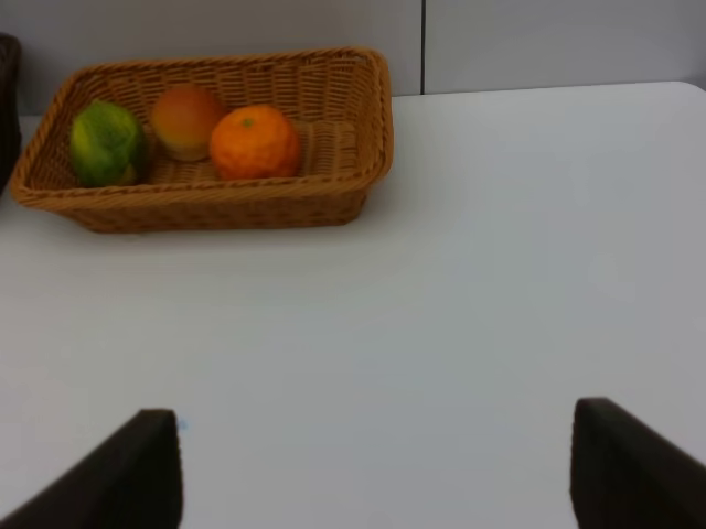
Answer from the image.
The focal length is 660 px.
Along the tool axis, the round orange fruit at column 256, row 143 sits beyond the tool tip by 43.4 centimetres.
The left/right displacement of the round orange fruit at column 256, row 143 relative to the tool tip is 7.9 centimetres to the left.
